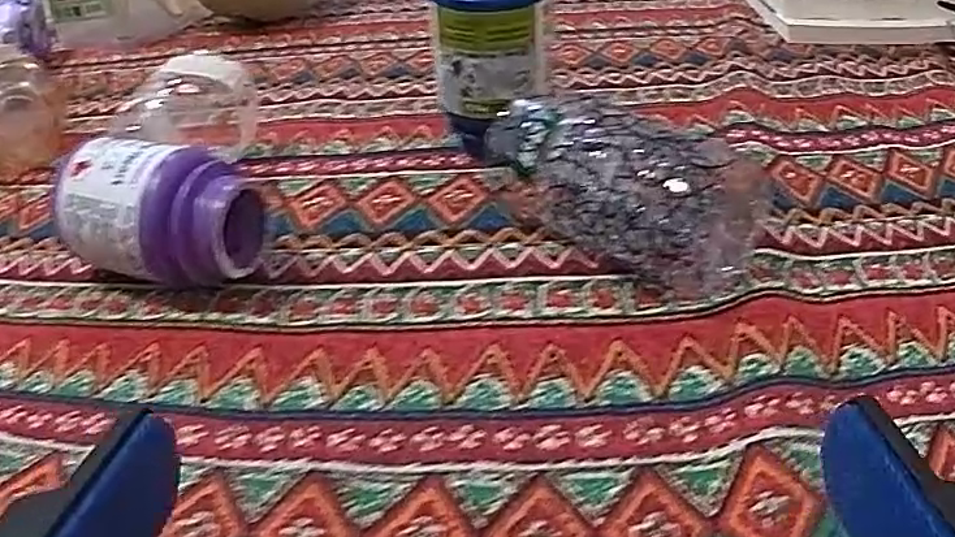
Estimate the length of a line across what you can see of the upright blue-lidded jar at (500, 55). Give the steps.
Actual size ~ 5.6 cm
Opposite edges: (434, 63), (544, 51)
Apparent size = sqrt((544 - 434)**2 + (63 - 51)**2) = 111 px
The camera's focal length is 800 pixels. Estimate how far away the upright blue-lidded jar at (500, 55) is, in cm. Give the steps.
Depth = focal length * actual size / apparent size = 800 * 5.6 / 111 = 40.4 cm
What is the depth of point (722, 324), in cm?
30.1
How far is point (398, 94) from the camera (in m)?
0.531
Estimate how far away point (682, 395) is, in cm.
27.1
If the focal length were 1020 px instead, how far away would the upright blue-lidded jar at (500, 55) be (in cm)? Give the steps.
Depth = focal length * actual size / apparent size = 1020 * 5.6 / 111 = 51.5 cm
